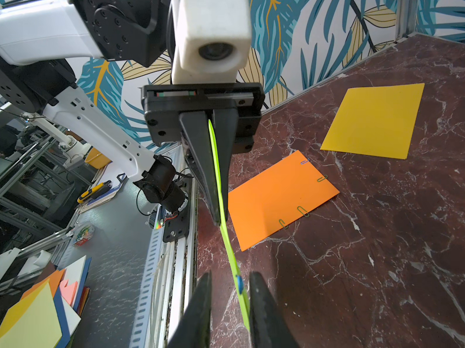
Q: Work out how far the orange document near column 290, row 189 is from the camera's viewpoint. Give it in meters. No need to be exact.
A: ~0.42 m
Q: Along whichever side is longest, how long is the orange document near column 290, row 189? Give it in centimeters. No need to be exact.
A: ~21 cm
